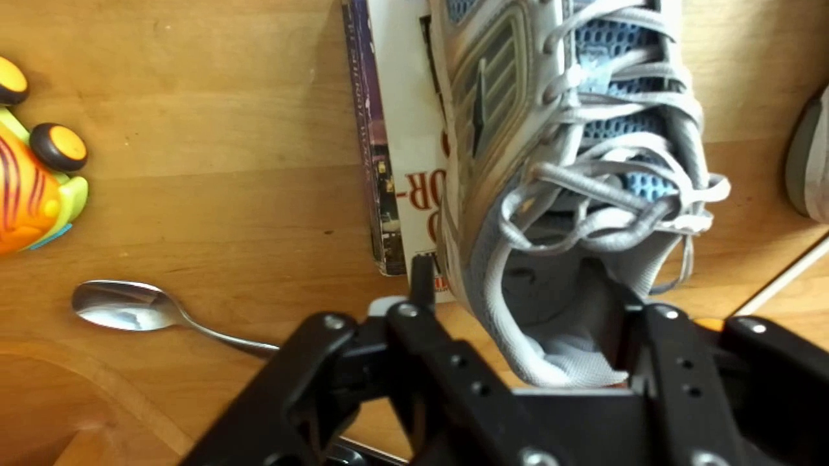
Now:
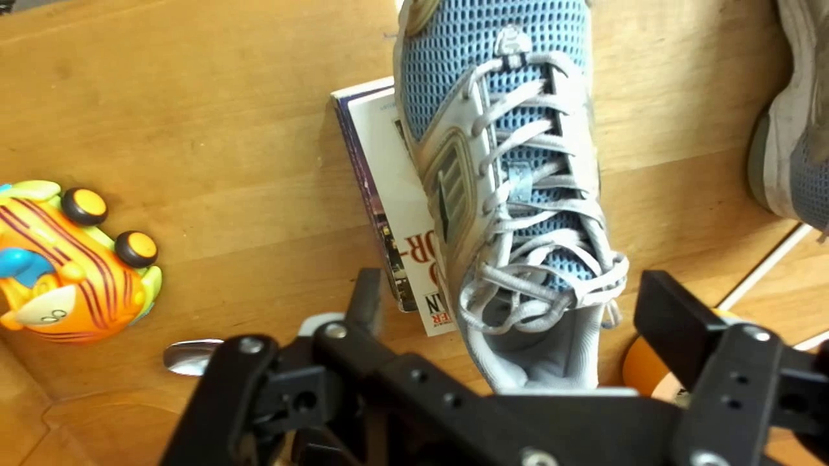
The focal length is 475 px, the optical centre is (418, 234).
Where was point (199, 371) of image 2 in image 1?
[118, 324]
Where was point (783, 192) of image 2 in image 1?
[826, 188]
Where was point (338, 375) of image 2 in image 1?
on the gripper
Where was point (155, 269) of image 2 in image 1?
[80, 180]
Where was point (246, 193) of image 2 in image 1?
[214, 101]
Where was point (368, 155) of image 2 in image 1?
[378, 61]
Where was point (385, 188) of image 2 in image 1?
[392, 108]
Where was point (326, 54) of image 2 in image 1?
out of view
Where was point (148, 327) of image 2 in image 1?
[59, 259]
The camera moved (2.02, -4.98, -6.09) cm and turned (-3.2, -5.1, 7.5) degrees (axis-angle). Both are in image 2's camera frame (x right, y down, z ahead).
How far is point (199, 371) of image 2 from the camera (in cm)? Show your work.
Same point in image 1: (118, 324)
Lens distortion: small
Without the rotation = (118, 324) rotated by (3.2, 5.1, -7.5) degrees = (188, 327)
Parallax in y = 327 - 371 = -44 px
Pixels from centre = 327 - 234 = 93 px
Depth = (focal length * move down - pixels from centre * move ahead) / parallax = (475 * (-4.98) - 93 * (-6.09)) / (-44) = (-2365.5 - (-566.37)) / (-44) = -1799.13 / (-44) = 40.9 cm
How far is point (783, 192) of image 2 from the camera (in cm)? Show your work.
Same point in image 1: (826, 188)
Lens distortion: small
Without the rotation = (826, 188) rotated by (3.2, 5.1, -7.5) degrees = (898, 95)
Parallax in x = 898 - 783 = 115 px
Pixels from centre = 898 - 418 = 480 px
Depth = (focal length * move right - pixels from centre * move ahead) / parallax = (475 * 2.02 - 480 * (-6.09)) / 115 = (959.5 - (-2923.2)) / 115 = 3882.7 / 115 = 33.8 cm
